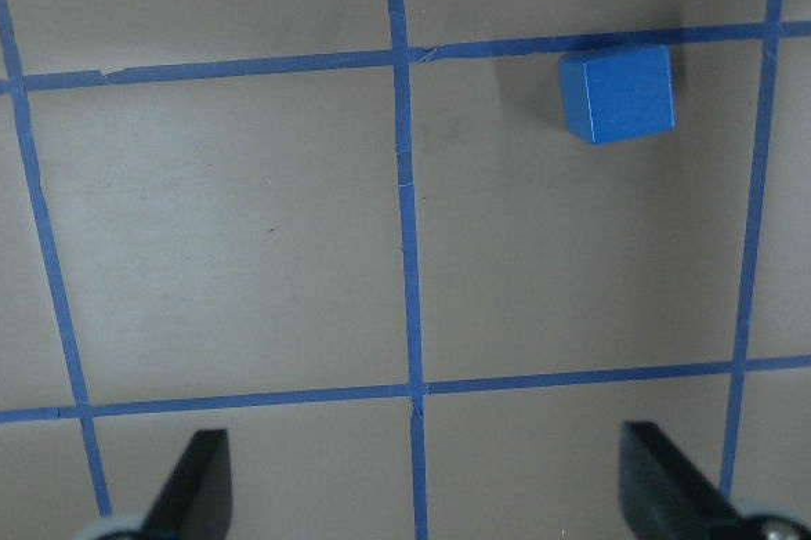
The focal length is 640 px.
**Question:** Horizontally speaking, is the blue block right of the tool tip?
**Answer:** yep

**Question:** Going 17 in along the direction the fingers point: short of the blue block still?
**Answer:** nope

